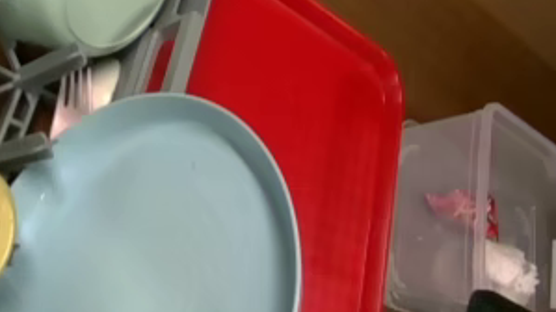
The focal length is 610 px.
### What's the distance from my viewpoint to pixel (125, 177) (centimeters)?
30.5

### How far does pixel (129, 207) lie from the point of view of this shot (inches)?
11.8

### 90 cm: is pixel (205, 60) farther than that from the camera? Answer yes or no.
no

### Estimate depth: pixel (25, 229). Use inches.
12.5

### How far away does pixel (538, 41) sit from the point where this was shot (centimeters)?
86.4

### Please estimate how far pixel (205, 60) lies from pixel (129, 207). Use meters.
0.197

